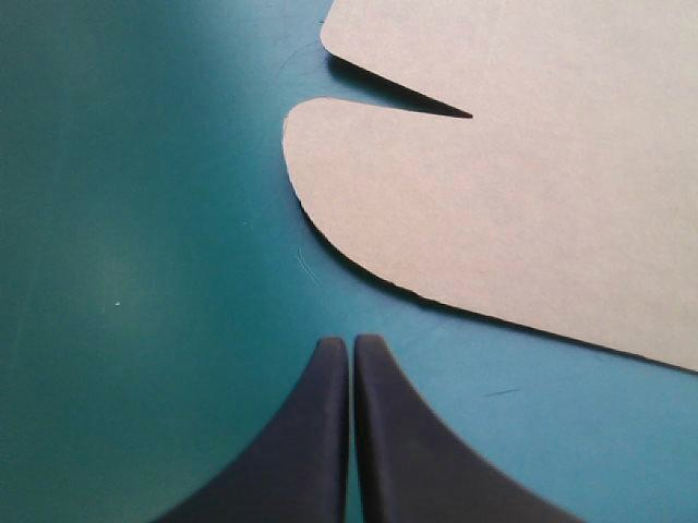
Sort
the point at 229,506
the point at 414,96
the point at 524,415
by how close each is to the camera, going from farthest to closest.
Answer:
1. the point at 414,96
2. the point at 524,415
3. the point at 229,506

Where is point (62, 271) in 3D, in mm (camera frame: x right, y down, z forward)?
(-141, 19, 273)

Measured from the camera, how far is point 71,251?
27.8cm

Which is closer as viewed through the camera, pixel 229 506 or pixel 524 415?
pixel 229 506

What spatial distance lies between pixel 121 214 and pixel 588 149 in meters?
0.24

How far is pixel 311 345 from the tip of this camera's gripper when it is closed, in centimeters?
11.9

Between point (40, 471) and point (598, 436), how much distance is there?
22.6 centimetres

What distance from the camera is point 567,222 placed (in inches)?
9.72

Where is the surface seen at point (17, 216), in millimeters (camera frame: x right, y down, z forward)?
(-175, -10, 293)

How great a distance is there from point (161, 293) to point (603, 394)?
197mm

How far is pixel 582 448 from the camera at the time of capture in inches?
8.07

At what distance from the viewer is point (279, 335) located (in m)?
0.24

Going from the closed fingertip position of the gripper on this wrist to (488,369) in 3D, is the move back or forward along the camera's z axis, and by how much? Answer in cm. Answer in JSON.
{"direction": "forward", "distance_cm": 10.2}

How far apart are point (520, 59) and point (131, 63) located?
231 millimetres

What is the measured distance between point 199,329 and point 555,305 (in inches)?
6.21

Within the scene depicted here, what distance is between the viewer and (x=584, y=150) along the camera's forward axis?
0.26 m

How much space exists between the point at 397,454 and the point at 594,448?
166 mm

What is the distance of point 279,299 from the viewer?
249 millimetres

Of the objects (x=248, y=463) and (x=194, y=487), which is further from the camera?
(x=194, y=487)

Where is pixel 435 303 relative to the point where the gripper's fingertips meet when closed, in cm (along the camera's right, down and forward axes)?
(3.9, -0.1, 11.9)

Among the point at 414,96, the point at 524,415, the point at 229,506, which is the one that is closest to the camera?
the point at 229,506

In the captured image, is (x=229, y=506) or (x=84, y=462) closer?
(x=229, y=506)

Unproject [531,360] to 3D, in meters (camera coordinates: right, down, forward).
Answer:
(0.077, 0.051, 0.222)

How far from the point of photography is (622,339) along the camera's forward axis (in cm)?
22.1

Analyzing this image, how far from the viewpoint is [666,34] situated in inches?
11.40

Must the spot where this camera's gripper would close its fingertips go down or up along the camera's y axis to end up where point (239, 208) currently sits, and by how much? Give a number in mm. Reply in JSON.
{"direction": "up", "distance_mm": 45}

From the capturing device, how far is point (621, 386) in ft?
0.70
